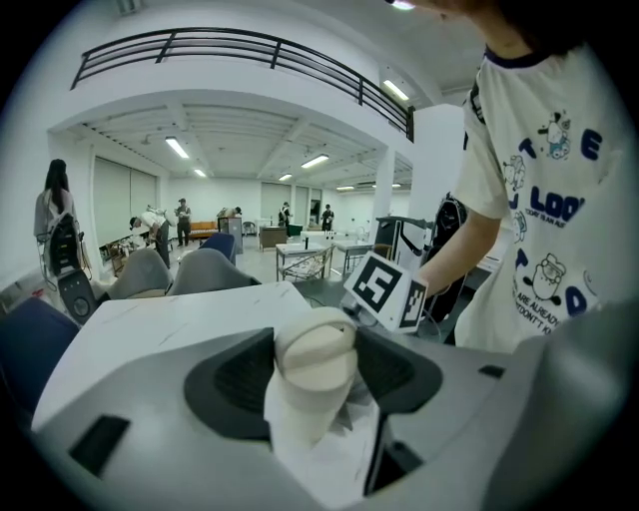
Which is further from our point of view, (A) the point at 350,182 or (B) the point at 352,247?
(A) the point at 350,182

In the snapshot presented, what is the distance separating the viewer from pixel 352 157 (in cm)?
347.9

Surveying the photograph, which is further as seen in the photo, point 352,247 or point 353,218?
point 353,218

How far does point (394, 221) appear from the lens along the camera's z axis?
1843 millimetres

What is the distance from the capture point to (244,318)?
1.128 feet

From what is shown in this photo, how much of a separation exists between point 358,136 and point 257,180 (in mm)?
4271

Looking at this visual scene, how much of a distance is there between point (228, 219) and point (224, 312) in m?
3.965

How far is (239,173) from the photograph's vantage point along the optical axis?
15.381 feet

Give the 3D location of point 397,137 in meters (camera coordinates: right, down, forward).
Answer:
(1.533, -2.245, 2.202)

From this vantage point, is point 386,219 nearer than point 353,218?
Yes

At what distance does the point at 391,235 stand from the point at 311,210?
3730 mm

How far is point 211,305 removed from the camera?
36.7 cm

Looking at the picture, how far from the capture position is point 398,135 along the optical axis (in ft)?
7.219

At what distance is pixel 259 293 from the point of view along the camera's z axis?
1.498ft

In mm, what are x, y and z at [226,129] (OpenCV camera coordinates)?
(-1681, -2348, 2035)

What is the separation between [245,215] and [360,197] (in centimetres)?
430.3

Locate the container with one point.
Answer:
[317,350]

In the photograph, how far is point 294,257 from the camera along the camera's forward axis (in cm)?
197.2
